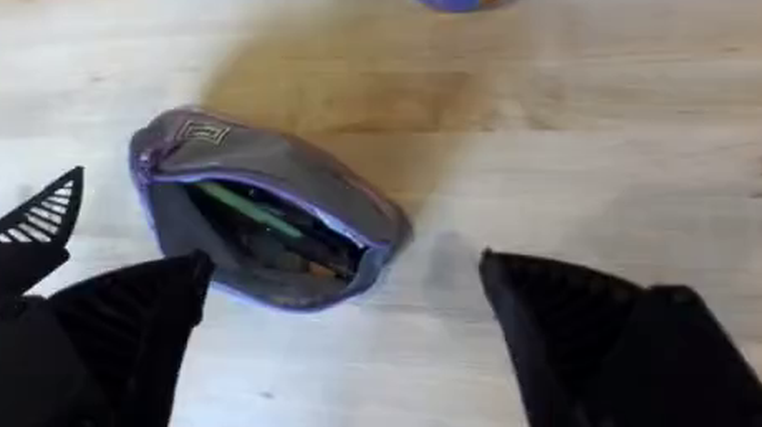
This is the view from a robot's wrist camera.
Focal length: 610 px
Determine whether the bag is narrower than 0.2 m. Yes
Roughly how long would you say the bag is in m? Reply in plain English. Approximately 0.194 m.
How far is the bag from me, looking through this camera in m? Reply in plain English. The camera is 0.385 m from the bag.
